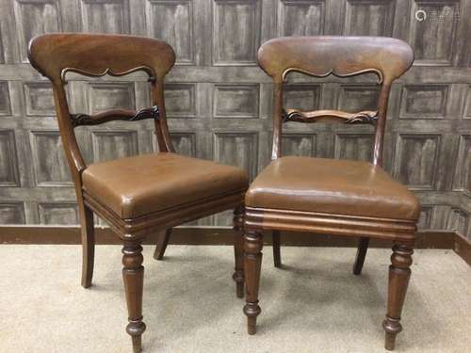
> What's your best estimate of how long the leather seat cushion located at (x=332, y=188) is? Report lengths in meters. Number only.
0.43
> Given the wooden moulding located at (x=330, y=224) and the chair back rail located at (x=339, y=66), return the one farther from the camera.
chair back rail
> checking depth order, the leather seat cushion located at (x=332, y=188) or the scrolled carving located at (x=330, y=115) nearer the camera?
leather seat cushion
